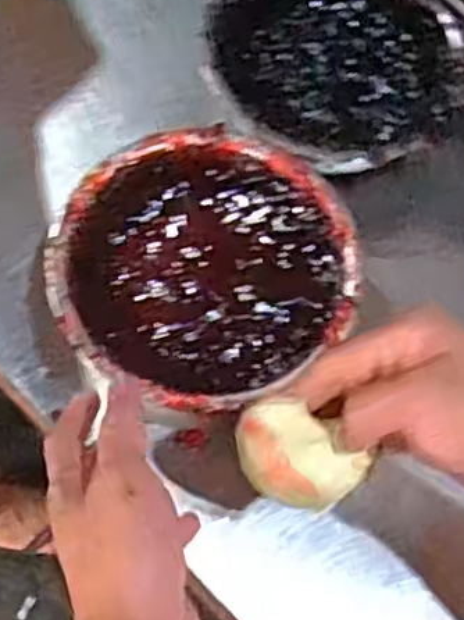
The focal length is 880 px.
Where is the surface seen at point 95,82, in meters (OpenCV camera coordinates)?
(-0.101, -0.167, 0.661)

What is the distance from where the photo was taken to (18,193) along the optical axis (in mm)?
616

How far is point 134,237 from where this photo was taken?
21.77 inches

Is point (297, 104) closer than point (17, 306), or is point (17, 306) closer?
point (17, 306)

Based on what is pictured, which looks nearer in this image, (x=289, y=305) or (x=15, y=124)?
(x=289, y=305)

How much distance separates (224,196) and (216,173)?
0.016 meters

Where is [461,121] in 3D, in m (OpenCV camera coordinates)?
(0.170, -0.139, 0.654)

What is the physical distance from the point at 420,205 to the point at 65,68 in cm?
28.2

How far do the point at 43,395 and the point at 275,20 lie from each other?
320 millimetres

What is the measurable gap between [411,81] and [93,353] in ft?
1.061

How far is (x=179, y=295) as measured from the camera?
0.539 metres

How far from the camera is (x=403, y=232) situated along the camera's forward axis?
64.2 cm

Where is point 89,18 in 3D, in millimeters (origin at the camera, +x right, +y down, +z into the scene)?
(-108, -221, 683)

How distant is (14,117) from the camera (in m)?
0.650

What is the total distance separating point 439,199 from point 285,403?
0.310 metres

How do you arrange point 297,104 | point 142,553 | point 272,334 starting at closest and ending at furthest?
point 142,553
point 272,334
point 297,104

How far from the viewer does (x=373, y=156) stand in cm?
58.2

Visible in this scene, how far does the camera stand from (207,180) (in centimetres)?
56.0

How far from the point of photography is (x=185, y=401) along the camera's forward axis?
1.611 feet

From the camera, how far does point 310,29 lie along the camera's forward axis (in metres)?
0.659

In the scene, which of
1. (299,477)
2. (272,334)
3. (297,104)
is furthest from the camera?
(297,104)

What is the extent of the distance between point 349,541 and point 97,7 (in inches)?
17.31

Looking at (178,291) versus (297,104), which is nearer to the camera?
(178,291)
